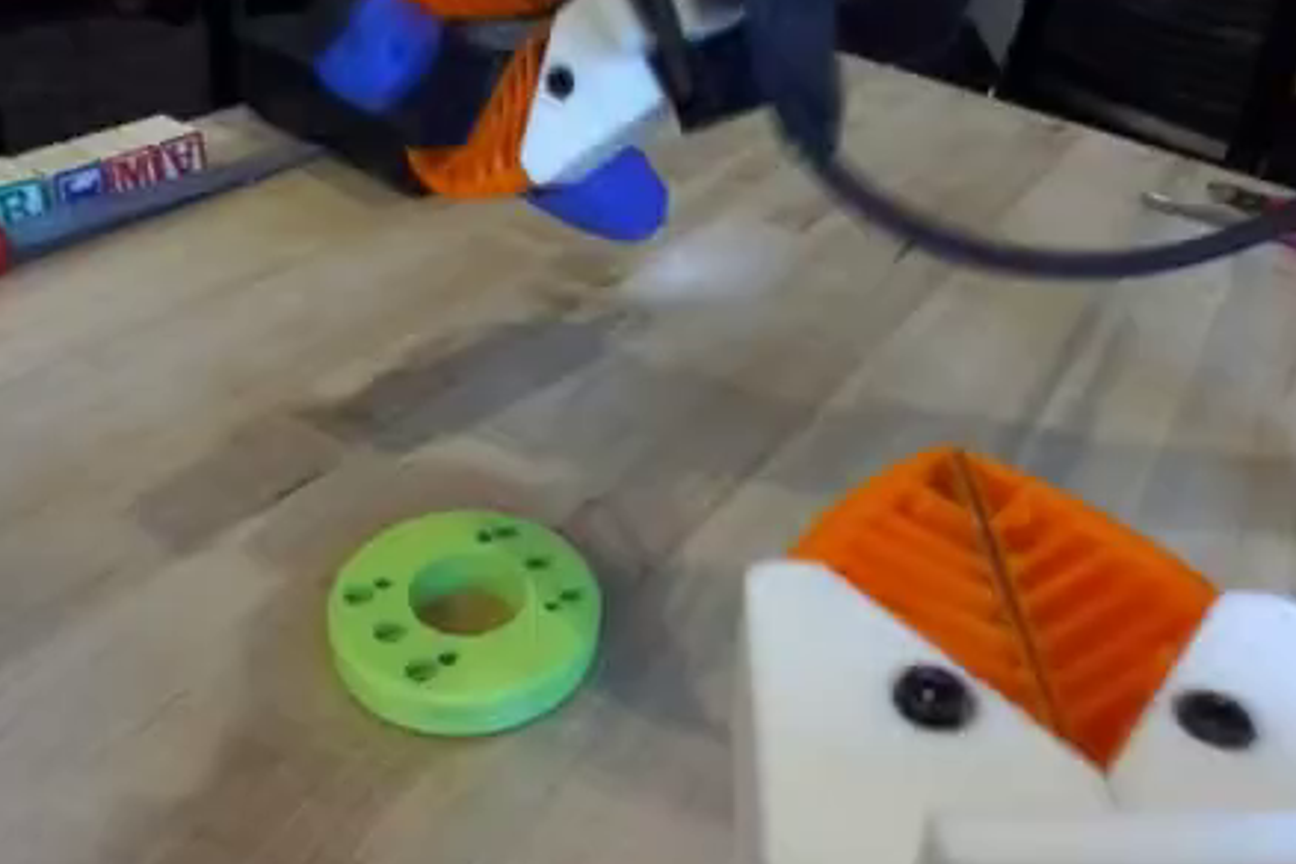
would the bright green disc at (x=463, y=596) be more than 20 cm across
nope
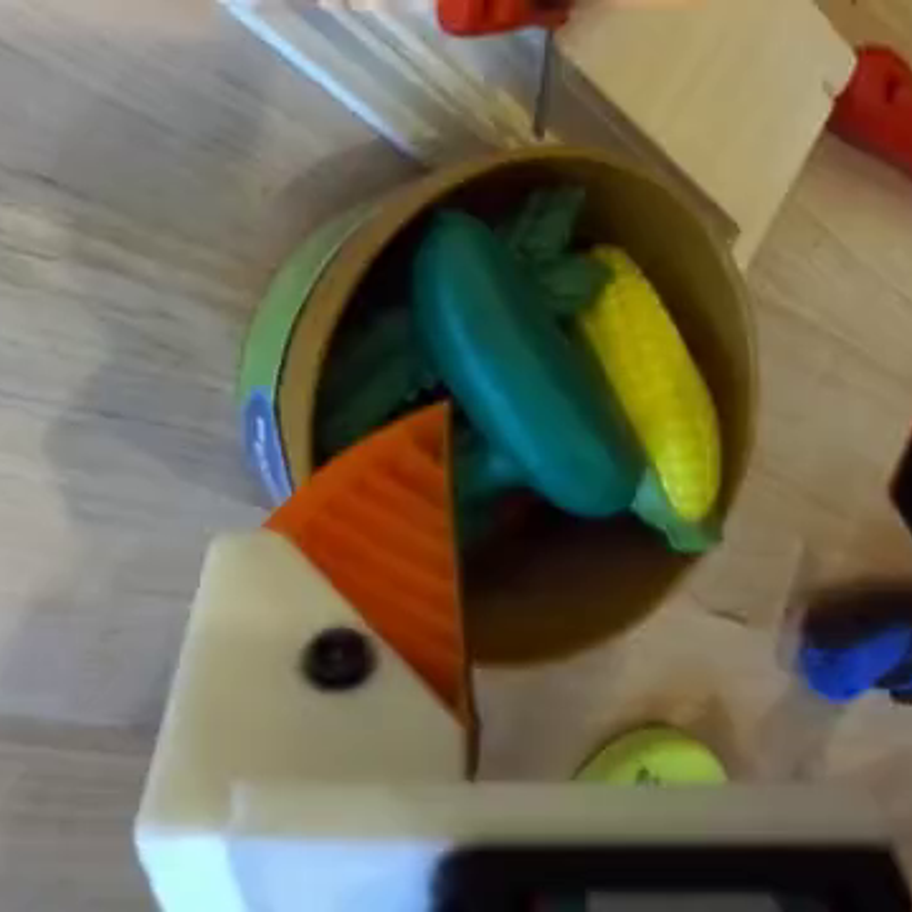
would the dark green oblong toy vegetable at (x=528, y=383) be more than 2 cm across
yep
